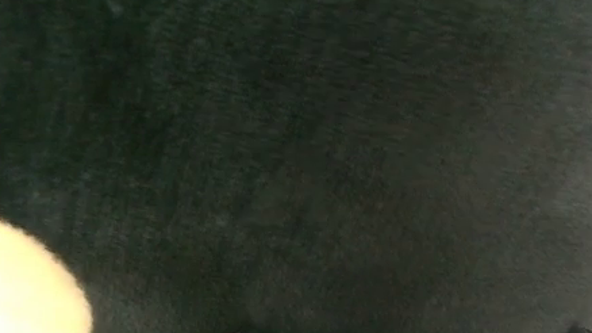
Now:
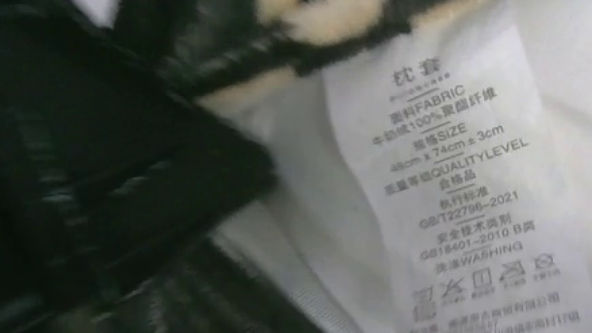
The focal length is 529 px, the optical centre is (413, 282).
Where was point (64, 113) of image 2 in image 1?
out of view
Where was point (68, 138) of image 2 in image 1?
out of view
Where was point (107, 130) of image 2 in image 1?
out of view
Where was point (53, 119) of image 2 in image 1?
out of view
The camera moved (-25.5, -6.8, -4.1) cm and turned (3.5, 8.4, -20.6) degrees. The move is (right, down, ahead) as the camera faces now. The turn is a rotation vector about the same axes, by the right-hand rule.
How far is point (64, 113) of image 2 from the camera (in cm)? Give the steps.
Match in image 1: out of view, so can't triangulate
Depth ≈ 10.5 cm
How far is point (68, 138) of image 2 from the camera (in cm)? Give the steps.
Match in image 1: out of view, so can't triangulate
Depth ≈ 10.5 cm
